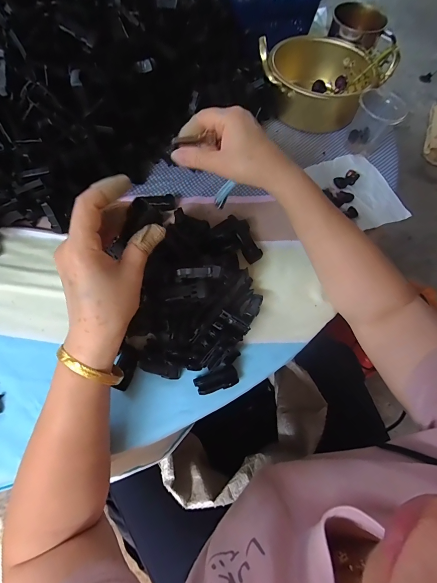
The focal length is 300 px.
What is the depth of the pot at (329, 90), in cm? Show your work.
Edges: (260, 57), (400, 57)
Actual size: about 23.0 cm
Size in the image = 400 - 260 = 140 px
Depth = focal length * actual size / size in the image = 300 * 23.0 / 140 = 49.3 cm
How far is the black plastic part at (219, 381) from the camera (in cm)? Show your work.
Edges: (195, 386), (236, 370)
Actual size: about 4.8 cm
Size in the image = sqrt((236 - 195)^2 + (386 - 370)^2) = 44 px
Depth = focal length * actual size / size in the image = 300 * 4.8 / 44 = 32.7 cm
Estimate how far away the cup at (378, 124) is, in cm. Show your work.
Edges: (389, 91), (366, 156)
Actual size: about 10.7 cm
Size in the image = sqrt((389 - 366)^2 + (156 - 91)^2) = 69 px
Depth = focal length * actual size / size in the image = 300 * 10.7 / 69 = 46.5 cm
